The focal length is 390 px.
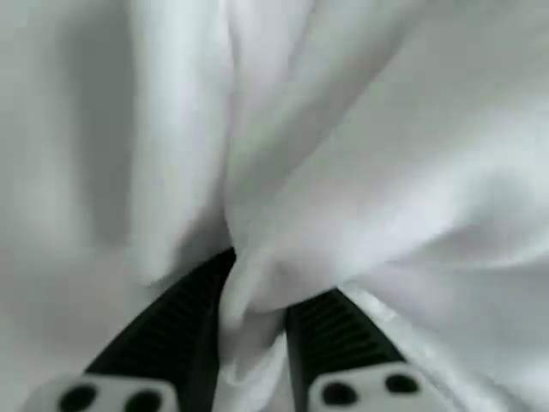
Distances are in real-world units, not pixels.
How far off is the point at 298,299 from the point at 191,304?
3.3cm

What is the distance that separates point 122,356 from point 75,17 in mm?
115

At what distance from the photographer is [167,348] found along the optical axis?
0.097m

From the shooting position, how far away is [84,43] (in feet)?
0.453

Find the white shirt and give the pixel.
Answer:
[385,171]

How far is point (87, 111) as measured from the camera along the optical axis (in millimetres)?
145

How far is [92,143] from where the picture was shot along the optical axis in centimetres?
14.7

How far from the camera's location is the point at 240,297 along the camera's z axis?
11.9 centimetres

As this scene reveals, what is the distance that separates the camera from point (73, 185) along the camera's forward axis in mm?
149

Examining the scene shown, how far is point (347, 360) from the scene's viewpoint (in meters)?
0.094

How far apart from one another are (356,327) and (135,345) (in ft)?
0.188

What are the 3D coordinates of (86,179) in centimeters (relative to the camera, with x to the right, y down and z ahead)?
(-7.2, -1.0, 14.9)

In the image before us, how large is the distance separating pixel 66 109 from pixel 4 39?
0.031m

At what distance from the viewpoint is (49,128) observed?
0.482 ft

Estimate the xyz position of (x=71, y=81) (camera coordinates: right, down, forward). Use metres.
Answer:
(-0.074, -0.045, 0.143)

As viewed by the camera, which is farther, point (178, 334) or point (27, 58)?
point (27, 58)

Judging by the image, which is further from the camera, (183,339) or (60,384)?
(183,339)

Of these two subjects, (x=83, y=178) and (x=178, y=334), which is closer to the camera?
(x=178, y=334)
